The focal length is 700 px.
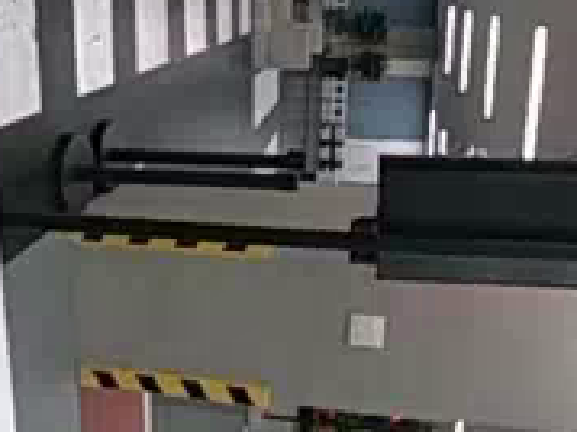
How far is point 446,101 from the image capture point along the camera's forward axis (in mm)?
11098

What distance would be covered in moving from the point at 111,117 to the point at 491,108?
19.085 feet

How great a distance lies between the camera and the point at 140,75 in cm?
342.3

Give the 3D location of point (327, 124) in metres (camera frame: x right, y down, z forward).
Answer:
(0.697, -1.742, 13.138)

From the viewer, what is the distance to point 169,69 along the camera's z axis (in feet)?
12.89

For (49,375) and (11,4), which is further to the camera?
(49,375)

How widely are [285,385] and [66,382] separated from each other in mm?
869

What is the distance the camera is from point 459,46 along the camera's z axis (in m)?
10.35

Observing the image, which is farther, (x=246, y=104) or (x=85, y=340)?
(x=246, y=104)

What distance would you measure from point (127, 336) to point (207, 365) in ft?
1.12

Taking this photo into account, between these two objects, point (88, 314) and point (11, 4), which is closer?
point (11, 4)

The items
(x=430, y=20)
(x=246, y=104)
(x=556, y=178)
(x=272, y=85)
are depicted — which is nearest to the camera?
(x=556, y=178)

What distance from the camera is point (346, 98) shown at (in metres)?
13.24

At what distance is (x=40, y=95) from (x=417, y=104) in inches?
445.45

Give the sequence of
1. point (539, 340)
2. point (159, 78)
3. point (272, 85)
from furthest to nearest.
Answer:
1. point (272, 85)
2. point (159, 78)
3. point (539, 340)

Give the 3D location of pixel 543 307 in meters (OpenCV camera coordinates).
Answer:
(0.886, 0.316, 2.574)

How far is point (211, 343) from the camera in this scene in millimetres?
2766

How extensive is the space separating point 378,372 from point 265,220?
0.71 metres

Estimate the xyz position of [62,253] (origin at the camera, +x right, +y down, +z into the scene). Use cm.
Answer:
(-87.3, 14.3, 265.1)

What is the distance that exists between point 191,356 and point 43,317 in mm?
600

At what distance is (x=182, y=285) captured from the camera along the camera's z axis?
2704 millimetres

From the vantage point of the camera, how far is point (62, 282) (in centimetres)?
267.6

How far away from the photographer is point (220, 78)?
17.482 feet
